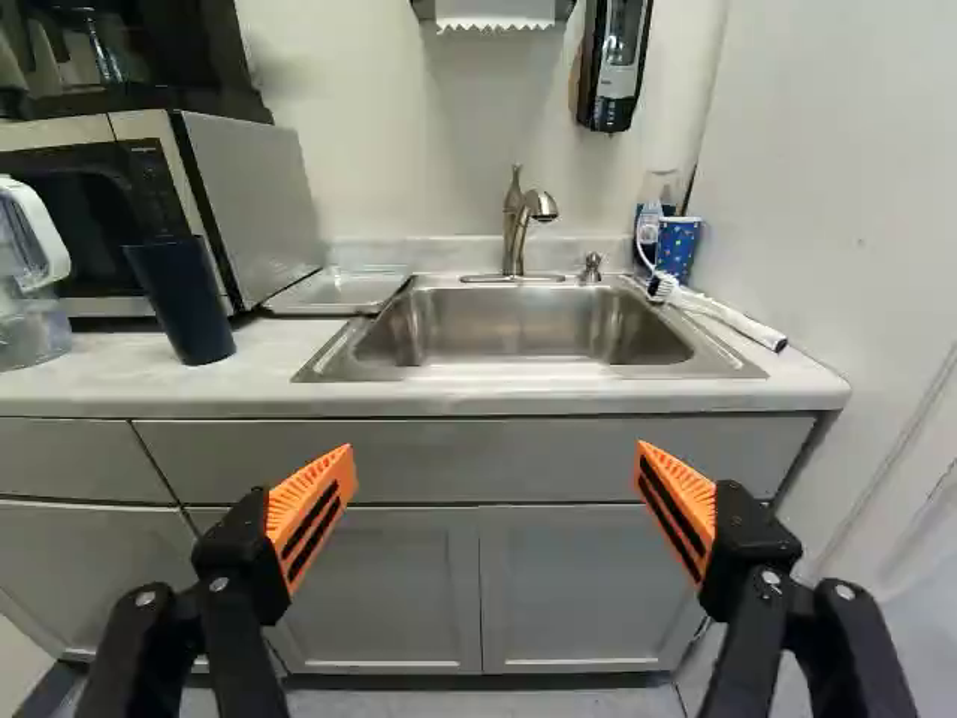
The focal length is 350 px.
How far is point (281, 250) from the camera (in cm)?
67.0
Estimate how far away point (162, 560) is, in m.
0.525
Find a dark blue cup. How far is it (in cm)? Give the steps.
Pixel: (183, 301)
Opposite edges: (155, 311), (216, 280)
Size in the image = sqrt((216 - 155)^2 + (311 - 280)^2) = 68 px
True size ≈ 8.0 cm
Distance = focal length * true size / size in the image = 350 * 8.0 / 68 = 41.2 cm
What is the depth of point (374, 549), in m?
0.521
